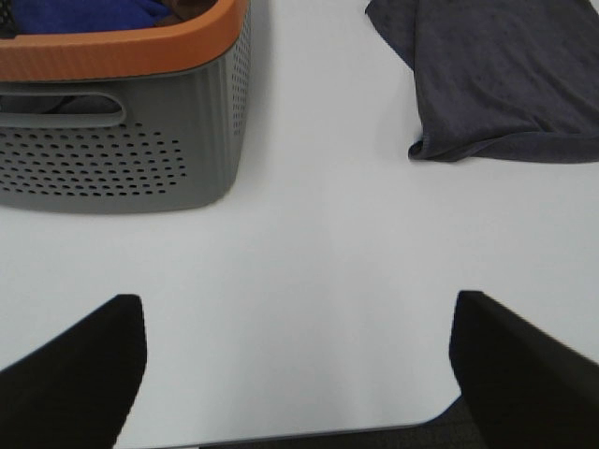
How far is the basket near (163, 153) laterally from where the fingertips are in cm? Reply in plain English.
Seen from the wrist camera, the basket is offset from the fingertips by 9.6 cm to the left.
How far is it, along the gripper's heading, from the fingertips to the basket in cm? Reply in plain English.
Looking down the gripper's axis, the fingertips are behind the basket by 23.2 cm.
